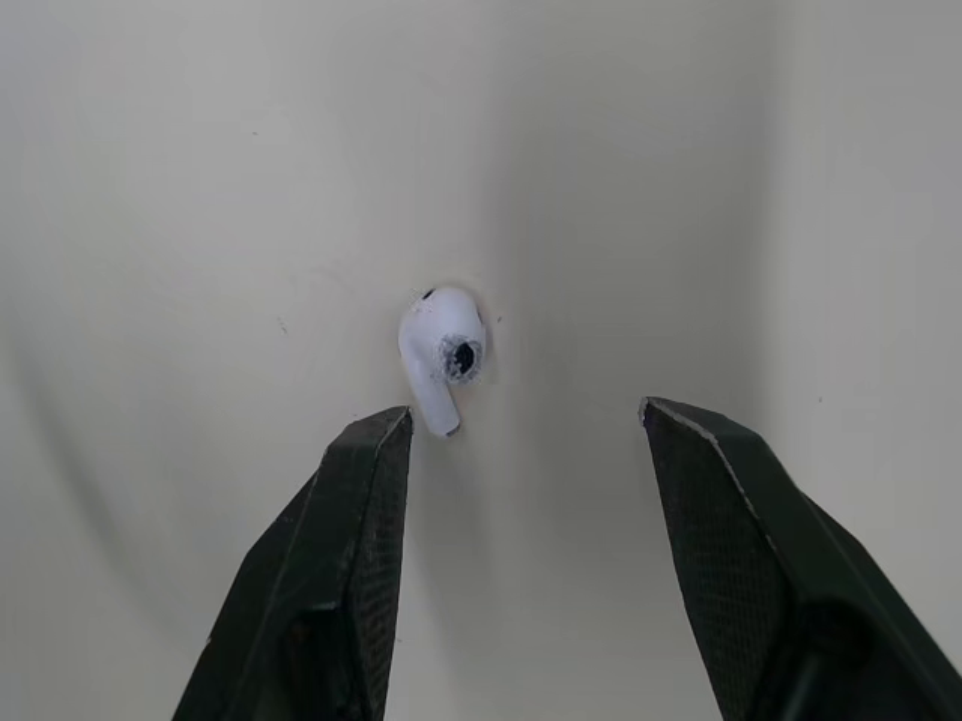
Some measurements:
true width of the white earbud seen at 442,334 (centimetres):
1.5
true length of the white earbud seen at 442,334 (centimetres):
3.1
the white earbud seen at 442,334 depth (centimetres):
11.2
